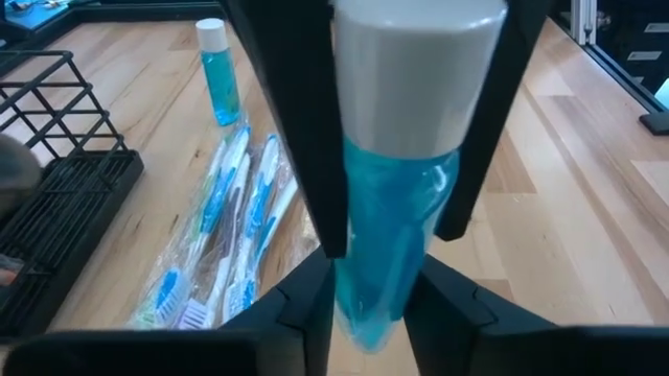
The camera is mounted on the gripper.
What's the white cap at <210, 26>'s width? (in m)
0.022
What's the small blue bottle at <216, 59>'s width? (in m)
0.025
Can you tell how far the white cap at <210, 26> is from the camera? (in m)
0.270
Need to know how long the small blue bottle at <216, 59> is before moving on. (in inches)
3.6
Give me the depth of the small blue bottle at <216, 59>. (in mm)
284
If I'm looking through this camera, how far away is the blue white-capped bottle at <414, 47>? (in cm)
3.8
